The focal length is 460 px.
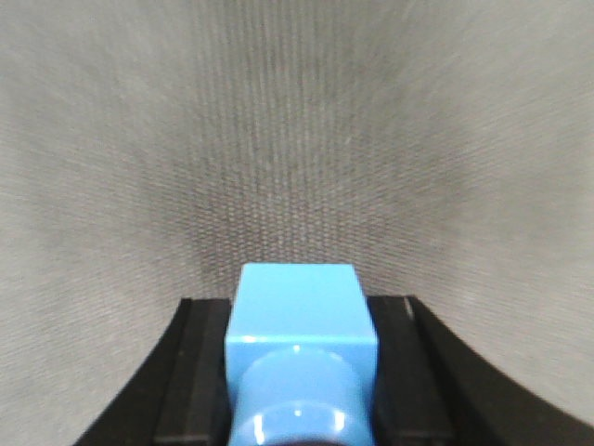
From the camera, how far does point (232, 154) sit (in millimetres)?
141

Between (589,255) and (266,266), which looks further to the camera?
(589,255)

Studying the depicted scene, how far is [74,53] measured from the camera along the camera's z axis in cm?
13.7

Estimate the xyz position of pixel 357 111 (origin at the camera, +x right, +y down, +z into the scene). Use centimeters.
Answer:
(1.8, -2.9, 13.7)

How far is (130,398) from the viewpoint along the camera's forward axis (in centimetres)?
7.9

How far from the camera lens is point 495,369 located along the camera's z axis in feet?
0.266

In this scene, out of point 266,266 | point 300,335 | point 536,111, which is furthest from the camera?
point 536,111

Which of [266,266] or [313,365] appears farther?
[266,266]

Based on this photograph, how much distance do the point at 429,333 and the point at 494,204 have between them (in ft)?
0.211

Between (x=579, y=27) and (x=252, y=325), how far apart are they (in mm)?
123

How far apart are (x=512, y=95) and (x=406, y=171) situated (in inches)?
1.45

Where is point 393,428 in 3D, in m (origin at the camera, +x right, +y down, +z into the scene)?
(0.015, 0.034, 0.072)

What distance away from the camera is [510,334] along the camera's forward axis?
0.150 m

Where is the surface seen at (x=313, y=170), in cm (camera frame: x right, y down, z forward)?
(0.5, -1.2, 14.2)

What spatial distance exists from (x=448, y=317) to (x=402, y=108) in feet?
0.226

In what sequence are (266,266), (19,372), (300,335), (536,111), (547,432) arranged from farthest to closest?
(19,372) > (536,111) > (266,266) > (300,335) > (547,432)

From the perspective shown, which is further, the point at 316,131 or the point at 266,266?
the point at 316,131

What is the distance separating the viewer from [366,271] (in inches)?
5.83

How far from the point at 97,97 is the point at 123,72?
0.011 m

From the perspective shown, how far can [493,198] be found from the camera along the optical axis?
5.54 inches

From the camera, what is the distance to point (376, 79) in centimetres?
13.4

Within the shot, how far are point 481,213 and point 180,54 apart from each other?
0.102 m

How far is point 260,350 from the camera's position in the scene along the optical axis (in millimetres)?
84
